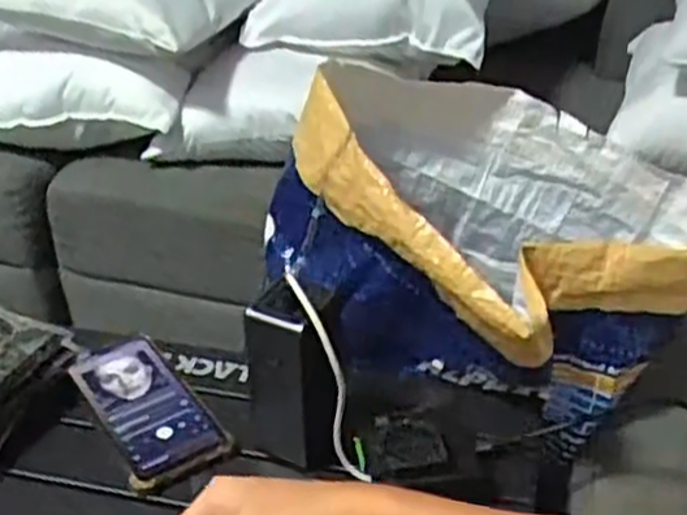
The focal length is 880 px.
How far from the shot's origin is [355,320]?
69.7cm

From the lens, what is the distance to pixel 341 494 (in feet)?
1.589

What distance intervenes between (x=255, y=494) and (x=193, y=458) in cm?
15.2

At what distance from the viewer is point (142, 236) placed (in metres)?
1.135

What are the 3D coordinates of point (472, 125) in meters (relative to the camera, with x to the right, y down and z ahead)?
(0.110, -0.113, 0.750)

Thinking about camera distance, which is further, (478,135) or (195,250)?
(195,250)

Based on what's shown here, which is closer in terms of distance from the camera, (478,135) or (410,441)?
(410,441)

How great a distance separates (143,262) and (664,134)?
68.1 centimetres

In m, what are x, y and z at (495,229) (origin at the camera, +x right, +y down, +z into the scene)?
(0.138, -0.026, 0.803)

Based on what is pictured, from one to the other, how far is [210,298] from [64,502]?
561mm

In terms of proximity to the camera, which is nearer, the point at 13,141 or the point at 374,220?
the point at 374,220

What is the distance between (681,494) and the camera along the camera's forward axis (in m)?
0.677

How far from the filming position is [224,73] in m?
1.197

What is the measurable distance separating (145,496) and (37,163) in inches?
26.78

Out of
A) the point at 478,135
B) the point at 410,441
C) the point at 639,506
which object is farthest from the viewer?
the point at 478,135

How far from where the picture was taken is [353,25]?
127.9cm

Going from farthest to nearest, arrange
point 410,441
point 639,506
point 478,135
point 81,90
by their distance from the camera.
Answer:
point 81,90 → point 478,135 → point 639,506 → point 410,441

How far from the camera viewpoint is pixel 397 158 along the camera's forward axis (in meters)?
0.784

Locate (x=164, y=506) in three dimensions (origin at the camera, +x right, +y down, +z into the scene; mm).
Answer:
(-125, 174, 614)

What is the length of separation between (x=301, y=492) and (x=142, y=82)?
726 millimetres

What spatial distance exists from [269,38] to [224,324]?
1.257ft

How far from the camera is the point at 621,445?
701 millimetres

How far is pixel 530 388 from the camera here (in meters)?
0.693
